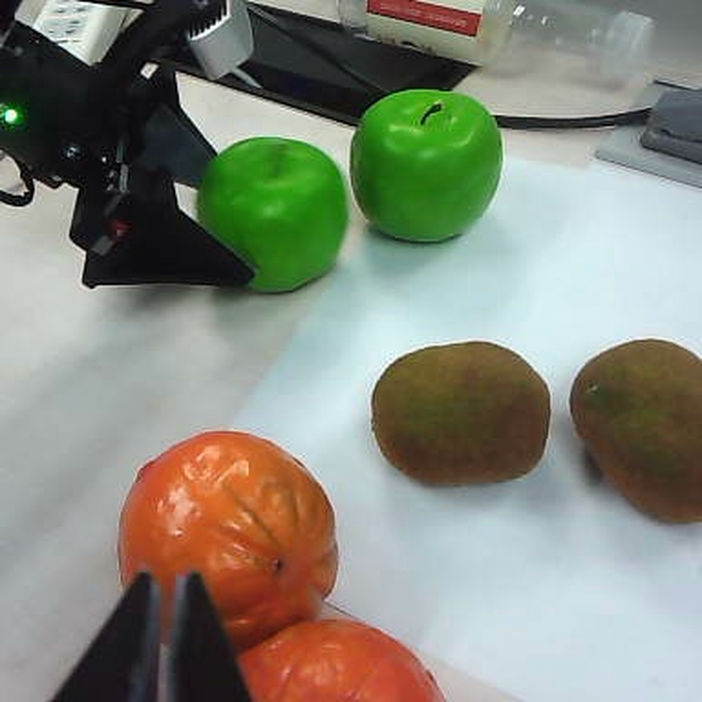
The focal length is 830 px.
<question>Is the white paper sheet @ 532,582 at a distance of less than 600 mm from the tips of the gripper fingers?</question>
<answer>Yes</answer>
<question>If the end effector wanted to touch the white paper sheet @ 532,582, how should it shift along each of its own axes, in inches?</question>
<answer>4.5 in right, then 7.3 in down, then 5.7 in forward</answer>
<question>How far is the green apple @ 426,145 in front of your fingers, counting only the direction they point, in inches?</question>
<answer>About 12.7 in</answer>
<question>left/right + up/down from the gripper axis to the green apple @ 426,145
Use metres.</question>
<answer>0.093 m right, then 0.086 m down</answer>
